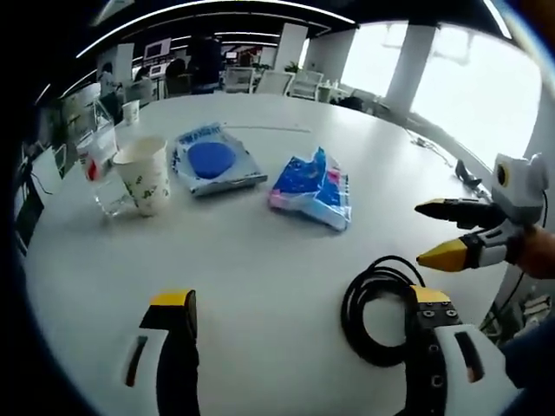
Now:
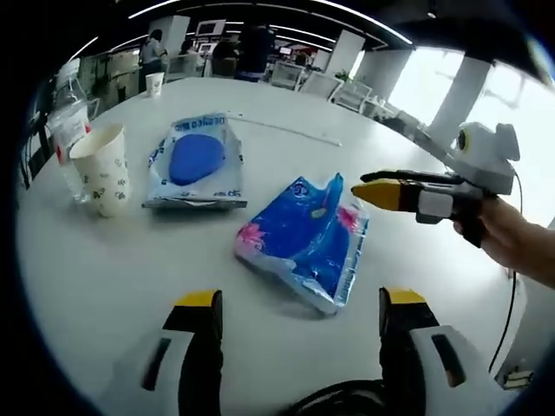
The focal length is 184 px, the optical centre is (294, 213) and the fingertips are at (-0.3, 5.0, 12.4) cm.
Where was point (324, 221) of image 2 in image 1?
[319, 178]
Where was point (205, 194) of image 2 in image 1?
[237, 177]
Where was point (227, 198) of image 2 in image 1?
[254, 176]
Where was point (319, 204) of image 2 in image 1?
[312, 169]
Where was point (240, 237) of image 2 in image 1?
[273, 195]
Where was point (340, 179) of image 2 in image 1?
[322, 151]
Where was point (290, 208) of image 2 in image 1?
[295, 175]
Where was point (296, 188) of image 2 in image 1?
[292, 164]
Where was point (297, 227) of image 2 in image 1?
[303, 185]
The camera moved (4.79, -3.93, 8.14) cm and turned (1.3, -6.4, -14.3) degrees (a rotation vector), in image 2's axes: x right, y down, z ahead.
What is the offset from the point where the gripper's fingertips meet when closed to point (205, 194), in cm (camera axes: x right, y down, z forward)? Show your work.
Same point in image 1: (237, 177)
Lens distortion: small
With the camera's turn undone = (237, 177) rotated by (-1.3, 6.4, 14.3) degrees = (269, 172)
Shift in x = 269 − 205 = 64 px
Pixels from centre = 269 − 294 = -25 px
Depth = (focal length × move right − pixels from centre × move ahead) ÷ shift = (184 × 4.79 − (-25) × 8.14) ÷ 64 = (881.36 − (-203.5)) ÷ 64 = 1084.86 ÷ 64 = 17.0 cm
Right of the camera ≈ -9.0 cm
Down from the camera ≈ -1.9 cm
Offset = (right, down, depth) − fingertips = (-9.0, -1.9, 17.0) − (-0.3, 5.0, 12.4) = (-8.7, -6.9, 4.6) cm
Between the fingers? no
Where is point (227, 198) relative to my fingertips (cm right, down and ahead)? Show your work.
Same point in image 1: (254, 176)
Lens distortion: small
With the camera's turn undone = (254, 176) rotated by (-1.3, 6.4, 14.3) degrees = (285, 175)
Shift in x = 285 − 227 = 58 px
Pixels from centre = 285 − 294 = -9 px
Depth = (focal length × move right − pixels from centre × move ahead) ÷ shift = (184 × 4.79 − (-9) × 8.14) ÷ 58 = (881.36 − (-73.26)) ÷ 58 = 954.62 ÷ 58 = 16.5 cm
Right of the camera ≈ -6.3 cm
Down from the camera ≈ -1.4 cm
Offset = (right, down, depth) − fingertips = (-6.3, -1.4, 16.5) − (-0.3, 5.0, 12.4) = (-6.0, -6.4, 4.1) cm
Between the fingers? no
